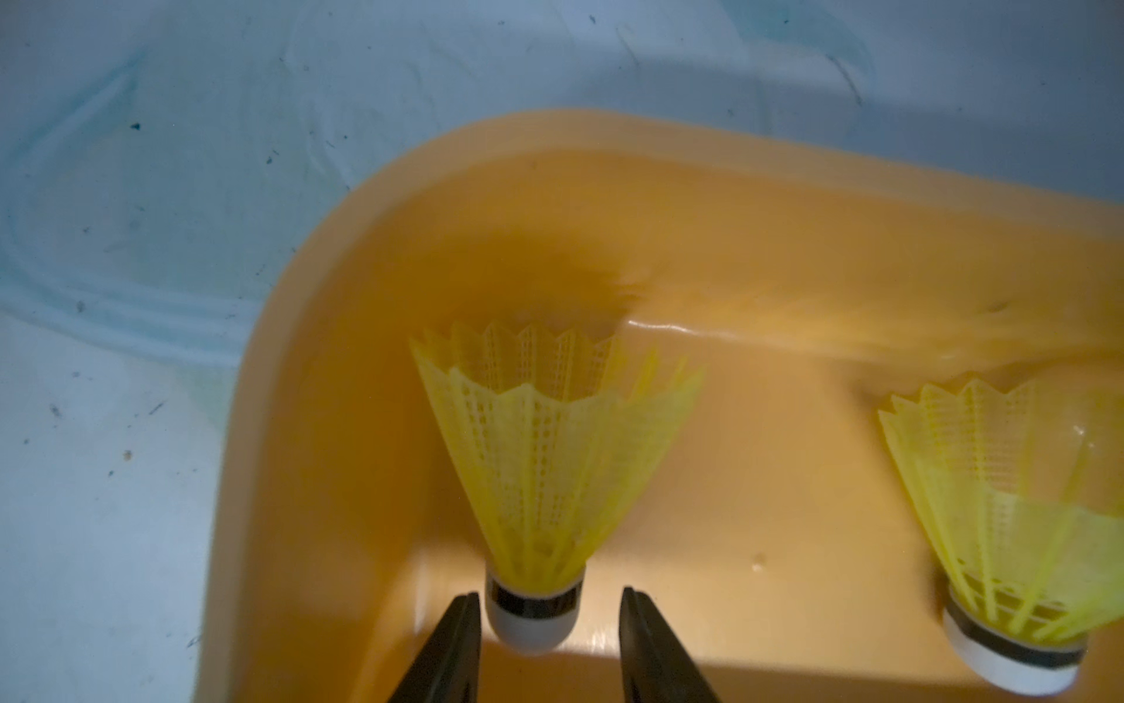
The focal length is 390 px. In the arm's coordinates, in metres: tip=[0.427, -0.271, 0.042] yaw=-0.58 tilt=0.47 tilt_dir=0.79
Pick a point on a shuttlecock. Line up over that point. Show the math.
Shuttlecock: at (1008, 462)
Going straight down, the gripper lands at: (549, 598)
Error right in the image ≈ 0.132 m
Error up in the image ≈ 0.027 m
Image right, in the arm's axes = (cos(yaw), sin(yaw)) = (cos(-0.58), sin(-0.58)) = (0.836, -0.548)
Image up, in the arm's axes = (-sin(yaw), cos(yaw)) = (0.548, 0.836)
Move = error right × image right + error up × image up = 0.132 × (0.836, -0.548) + 0.027 × (0.548, 0.836) = (0.125, -0.050) m
New position = tip + move = (0.427, -0.271) + (0.125, -0.050) = (0.552, -0.321) m
Distance to move = √(0.125² + (-0.050)²) = 0.135 m
Lined up before moving (within 0.02 m)? 0.135 ≥ 0.02, so no
